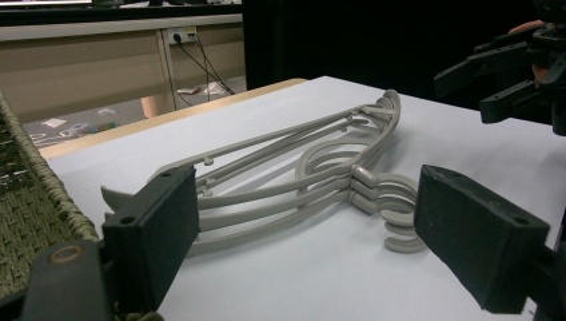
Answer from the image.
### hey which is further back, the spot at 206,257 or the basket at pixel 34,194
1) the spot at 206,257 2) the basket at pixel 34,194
2)

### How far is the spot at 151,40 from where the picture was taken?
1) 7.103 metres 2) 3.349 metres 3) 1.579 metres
3)

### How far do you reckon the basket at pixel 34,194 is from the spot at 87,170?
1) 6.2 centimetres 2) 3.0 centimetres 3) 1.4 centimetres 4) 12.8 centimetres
1)

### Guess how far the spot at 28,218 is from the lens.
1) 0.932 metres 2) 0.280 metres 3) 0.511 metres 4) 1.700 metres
2)

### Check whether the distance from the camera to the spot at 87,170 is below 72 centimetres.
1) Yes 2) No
1)

